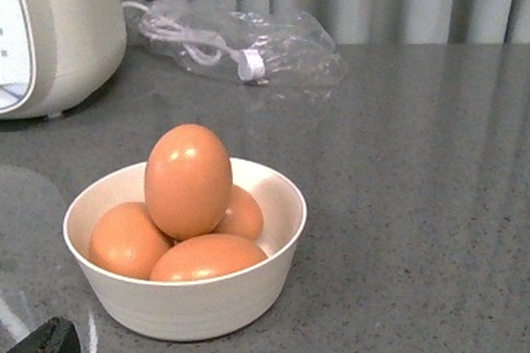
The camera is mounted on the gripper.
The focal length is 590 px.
Distance from the claw tips to the white bowl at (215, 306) is estimated at 15.6cm.
